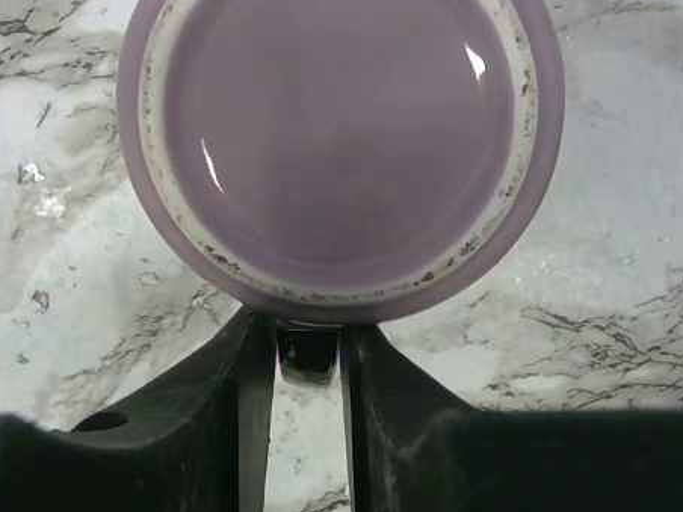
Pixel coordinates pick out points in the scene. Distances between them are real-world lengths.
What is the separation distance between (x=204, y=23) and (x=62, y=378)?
0.553 ft

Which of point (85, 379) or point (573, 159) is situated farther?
point (85, 379)

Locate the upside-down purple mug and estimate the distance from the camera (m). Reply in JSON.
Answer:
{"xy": [340, 94], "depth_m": 0.093}

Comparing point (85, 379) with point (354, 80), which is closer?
point (354, 80)

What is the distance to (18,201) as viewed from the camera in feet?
0.652

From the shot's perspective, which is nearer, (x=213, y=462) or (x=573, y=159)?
(x=213, y=462)

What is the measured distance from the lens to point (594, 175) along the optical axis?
0.618 ft

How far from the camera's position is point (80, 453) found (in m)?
0.047

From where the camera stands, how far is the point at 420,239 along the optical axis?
96 millimetres

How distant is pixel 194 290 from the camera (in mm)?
205

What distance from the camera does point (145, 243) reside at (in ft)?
0.659

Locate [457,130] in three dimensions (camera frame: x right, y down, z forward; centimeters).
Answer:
(1.8, -2.0, 9.2)

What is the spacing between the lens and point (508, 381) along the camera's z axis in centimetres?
20.9

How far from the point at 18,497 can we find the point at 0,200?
18.6cm

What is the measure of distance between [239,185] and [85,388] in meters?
0.154

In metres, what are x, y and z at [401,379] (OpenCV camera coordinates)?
(0.009, 0.019, 0.093)

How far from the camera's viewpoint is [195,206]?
100 mm
